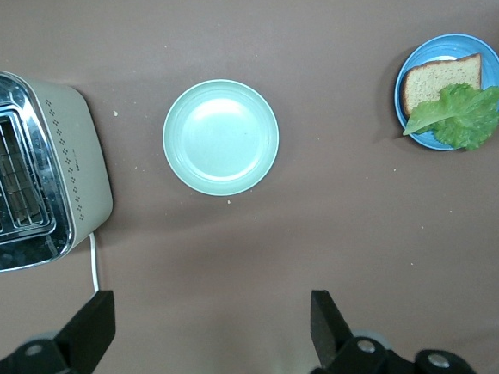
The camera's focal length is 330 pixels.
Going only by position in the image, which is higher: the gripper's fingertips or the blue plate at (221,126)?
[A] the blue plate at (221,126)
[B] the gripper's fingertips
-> A
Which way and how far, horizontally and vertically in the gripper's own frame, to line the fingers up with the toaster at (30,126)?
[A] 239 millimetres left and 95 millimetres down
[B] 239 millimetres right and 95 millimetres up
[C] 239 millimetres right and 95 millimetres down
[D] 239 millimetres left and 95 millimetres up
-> D
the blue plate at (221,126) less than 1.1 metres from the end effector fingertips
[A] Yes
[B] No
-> A
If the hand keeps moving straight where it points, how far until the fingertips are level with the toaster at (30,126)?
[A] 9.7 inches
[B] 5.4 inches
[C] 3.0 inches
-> A
